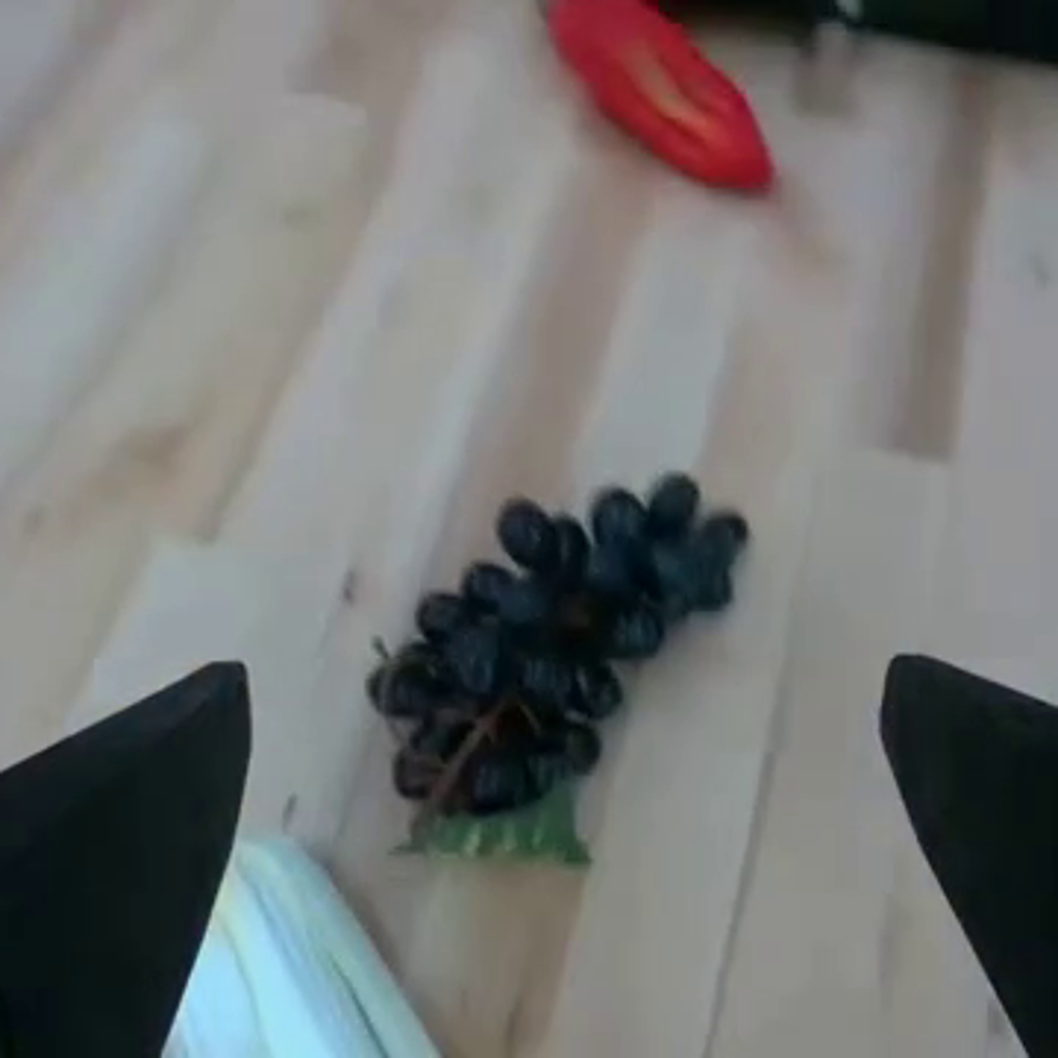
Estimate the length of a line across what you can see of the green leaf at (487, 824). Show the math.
Physical span: about 4.3 cm
Endpoints: (418, 824), (574, 824)
Apparent span = 574 - 418 = 156 px
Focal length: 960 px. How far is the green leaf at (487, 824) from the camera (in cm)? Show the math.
Depth = focal length * physical span / apparent span = 960 * 4.3 / 156 = 26.5 cm
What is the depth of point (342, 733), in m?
0.309
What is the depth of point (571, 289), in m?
0.378
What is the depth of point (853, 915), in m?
0.282
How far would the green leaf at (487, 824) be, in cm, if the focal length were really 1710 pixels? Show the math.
Depth = focal length * physical span / apparent span = 1710 * 4.3 / 156 = 47.1 cm
